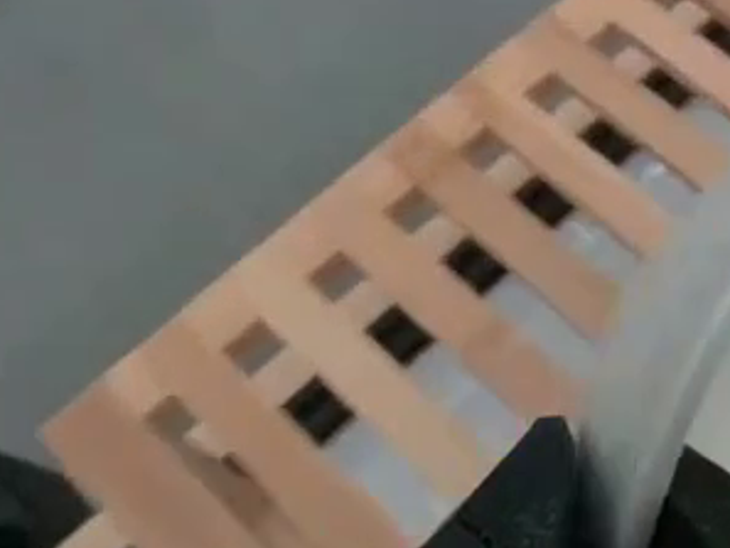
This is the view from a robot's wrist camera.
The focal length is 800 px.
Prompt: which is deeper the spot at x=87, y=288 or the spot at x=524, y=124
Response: the spot at x=87, y=288

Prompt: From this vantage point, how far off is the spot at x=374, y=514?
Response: 0.18 meters

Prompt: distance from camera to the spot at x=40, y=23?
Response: 1.54 meters

